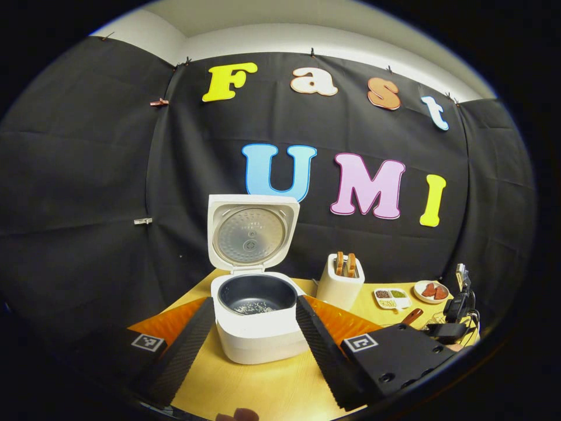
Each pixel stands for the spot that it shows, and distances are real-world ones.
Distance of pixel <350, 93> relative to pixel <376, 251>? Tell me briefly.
89.6 centimeters or so.
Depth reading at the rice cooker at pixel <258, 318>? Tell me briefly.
About 30.9 centimeters from the camera.
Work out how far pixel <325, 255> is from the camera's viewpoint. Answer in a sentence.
The camera is 83.9 centimeters from pixel <325, 255>.
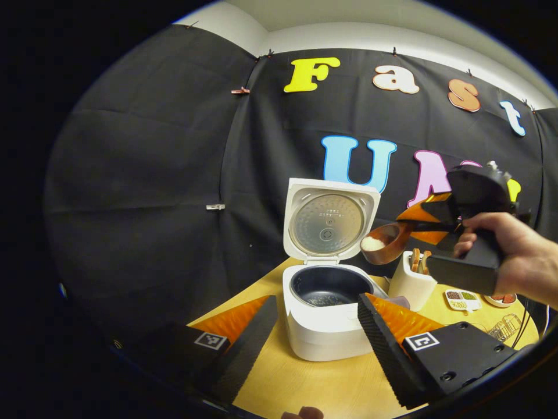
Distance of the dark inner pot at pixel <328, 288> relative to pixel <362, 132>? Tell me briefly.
73.2 centimeters or so.
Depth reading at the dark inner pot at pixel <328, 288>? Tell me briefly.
About 49.5 centimeters from the camera.
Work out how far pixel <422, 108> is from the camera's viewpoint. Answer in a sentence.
The camera is 54.3 centimeters from pixel <422, 108>.
